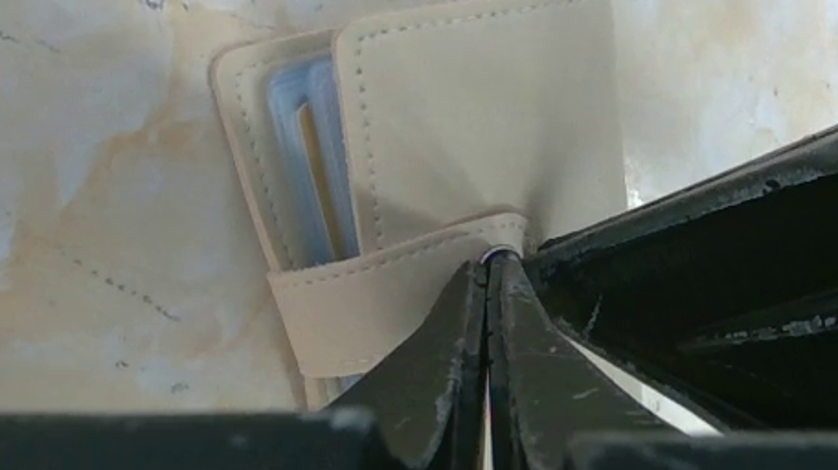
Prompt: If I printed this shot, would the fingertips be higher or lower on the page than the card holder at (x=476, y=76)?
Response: lower

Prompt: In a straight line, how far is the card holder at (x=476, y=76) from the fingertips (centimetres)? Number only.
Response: 4.2

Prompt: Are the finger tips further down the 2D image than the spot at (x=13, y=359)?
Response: no

